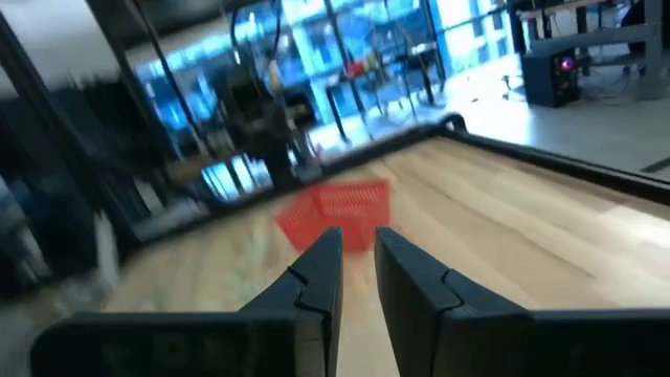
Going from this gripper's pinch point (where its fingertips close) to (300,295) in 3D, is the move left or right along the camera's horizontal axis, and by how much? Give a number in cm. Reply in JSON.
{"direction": "left", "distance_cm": 1.6}

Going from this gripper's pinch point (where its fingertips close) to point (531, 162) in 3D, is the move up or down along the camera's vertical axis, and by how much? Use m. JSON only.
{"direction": "up", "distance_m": 0.055}

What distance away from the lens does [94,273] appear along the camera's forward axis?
28.18 inches

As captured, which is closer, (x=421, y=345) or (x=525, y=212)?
(x=421, y=345)

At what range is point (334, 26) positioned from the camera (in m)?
4.333

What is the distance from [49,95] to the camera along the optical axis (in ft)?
2.006

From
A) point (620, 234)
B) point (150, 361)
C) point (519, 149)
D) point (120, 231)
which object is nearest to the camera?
point (150, 361)

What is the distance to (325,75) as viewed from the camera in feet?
14.846

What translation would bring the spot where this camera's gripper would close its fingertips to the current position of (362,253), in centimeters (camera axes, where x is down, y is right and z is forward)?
(6.9, 2.9, 33.7)

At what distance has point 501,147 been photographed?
22.71 inches

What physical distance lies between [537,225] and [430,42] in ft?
15.281

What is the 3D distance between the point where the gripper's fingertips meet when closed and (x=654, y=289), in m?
0.292

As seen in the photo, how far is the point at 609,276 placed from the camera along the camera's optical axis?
287 mm

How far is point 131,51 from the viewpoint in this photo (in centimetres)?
303.3

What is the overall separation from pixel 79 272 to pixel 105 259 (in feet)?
0.447

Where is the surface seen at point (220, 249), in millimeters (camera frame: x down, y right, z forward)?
(113, -202, 613)

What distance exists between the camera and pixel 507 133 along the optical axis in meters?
3.044

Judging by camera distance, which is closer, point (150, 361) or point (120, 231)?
point (150, 361)

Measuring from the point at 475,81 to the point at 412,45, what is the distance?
99.8cm

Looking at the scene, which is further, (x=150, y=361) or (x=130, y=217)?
(x=130, y=217)

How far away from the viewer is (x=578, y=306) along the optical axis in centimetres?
27.2

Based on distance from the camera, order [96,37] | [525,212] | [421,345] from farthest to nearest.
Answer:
[96,37], [525,212], [421,345]

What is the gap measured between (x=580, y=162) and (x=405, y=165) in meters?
0.310

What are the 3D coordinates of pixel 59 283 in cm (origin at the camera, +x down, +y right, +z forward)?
(20.6, -58.4, 72.1)

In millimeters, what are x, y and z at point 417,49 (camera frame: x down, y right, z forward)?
(-1810, 1117, 4496)

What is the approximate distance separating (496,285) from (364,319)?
5.14 inches

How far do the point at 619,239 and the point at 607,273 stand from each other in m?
0.054
